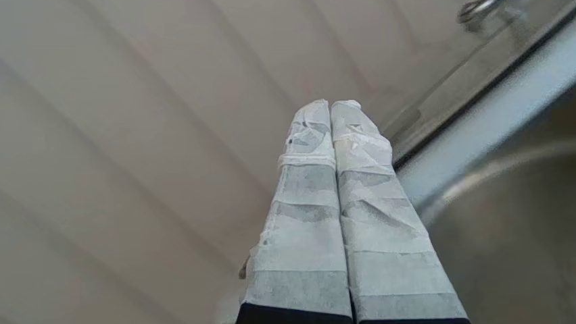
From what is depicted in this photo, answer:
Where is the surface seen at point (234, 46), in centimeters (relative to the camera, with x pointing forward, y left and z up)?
(37.9, 4.7, 10.1)

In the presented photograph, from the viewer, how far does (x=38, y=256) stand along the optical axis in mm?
360

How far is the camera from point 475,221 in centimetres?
39.9

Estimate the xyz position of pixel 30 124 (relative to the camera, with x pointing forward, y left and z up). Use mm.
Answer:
(329, 193, 28)

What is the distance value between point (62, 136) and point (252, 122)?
158 millimetres

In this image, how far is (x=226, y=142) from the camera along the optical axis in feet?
1.324

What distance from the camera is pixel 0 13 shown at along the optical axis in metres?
0.301

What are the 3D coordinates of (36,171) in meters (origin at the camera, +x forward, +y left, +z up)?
(0.340, 0.194, -0.007)

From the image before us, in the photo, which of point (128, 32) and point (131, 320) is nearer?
point (128, 32)

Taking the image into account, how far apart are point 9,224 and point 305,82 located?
276 mm

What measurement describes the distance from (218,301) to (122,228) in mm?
127

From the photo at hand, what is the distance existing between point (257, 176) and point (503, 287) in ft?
0.767

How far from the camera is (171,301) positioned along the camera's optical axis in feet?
1.391

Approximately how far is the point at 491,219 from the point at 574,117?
4.31 inches

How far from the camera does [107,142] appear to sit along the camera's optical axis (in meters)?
0.357

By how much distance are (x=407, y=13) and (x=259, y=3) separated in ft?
0.541

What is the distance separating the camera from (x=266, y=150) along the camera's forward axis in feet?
1.397

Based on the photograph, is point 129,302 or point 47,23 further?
point 129,302

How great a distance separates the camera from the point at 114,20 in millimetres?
332

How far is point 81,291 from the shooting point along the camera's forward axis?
0.383 m
